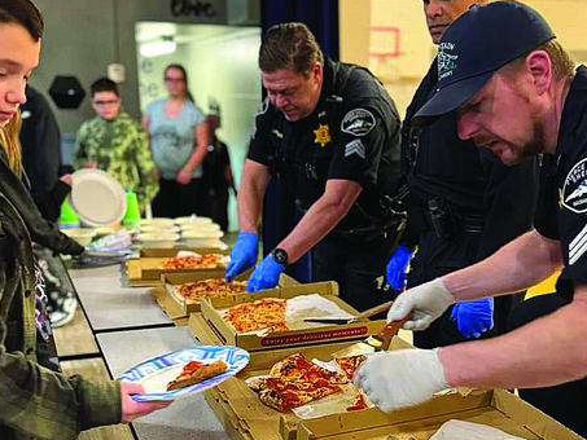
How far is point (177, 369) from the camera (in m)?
1.539
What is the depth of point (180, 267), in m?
2.746
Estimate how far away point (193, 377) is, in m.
1.492
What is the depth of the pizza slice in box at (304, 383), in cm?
169.8
